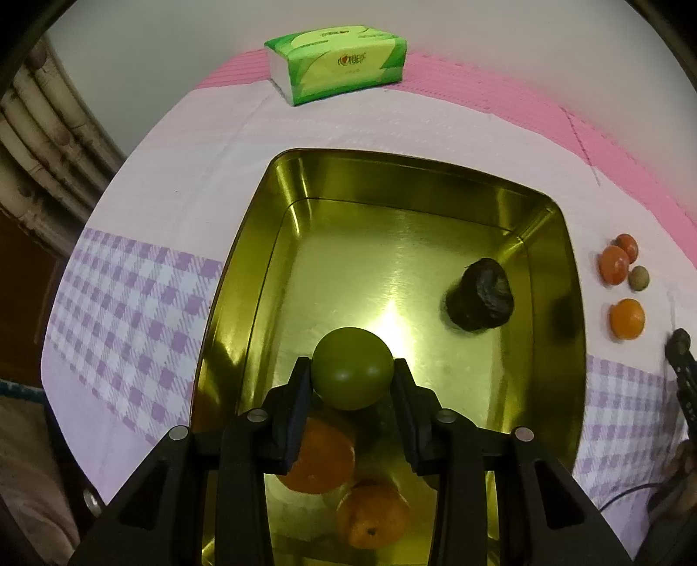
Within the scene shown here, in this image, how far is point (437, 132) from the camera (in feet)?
0.668

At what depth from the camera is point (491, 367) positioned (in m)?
0.138

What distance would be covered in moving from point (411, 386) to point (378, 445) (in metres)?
0.056

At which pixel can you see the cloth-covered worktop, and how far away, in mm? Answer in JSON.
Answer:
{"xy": [183, 174], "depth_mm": 194}

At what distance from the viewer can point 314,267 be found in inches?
6.23

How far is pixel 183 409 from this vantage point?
0.432 ft

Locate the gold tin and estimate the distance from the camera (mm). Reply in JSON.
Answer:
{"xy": [244, 270], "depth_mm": 125}

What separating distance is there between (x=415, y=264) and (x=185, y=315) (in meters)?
0.150

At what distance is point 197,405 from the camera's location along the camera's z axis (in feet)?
0.300

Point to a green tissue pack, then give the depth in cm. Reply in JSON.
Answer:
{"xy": [338, 63], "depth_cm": 18.8}

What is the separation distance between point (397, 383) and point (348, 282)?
0.071m

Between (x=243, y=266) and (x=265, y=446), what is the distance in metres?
0.085

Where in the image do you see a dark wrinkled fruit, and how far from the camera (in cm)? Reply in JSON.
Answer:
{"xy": [479, 301], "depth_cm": 12.4}

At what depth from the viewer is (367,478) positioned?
0.120m

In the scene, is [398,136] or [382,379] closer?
[382,379]

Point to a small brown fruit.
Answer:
[639, 277]

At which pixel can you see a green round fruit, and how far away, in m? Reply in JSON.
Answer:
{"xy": [352, 368], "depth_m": 0.107}

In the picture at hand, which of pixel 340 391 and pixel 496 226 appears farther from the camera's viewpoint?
pixel 496 226

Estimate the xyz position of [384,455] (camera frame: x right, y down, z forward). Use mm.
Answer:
(19, 86, 124)

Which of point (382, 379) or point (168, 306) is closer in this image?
point (382, 379)

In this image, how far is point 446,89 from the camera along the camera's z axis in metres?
0.234

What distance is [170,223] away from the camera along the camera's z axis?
0.577 ft

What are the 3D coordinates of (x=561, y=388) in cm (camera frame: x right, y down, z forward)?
(11.2, 5.0, 10.3)
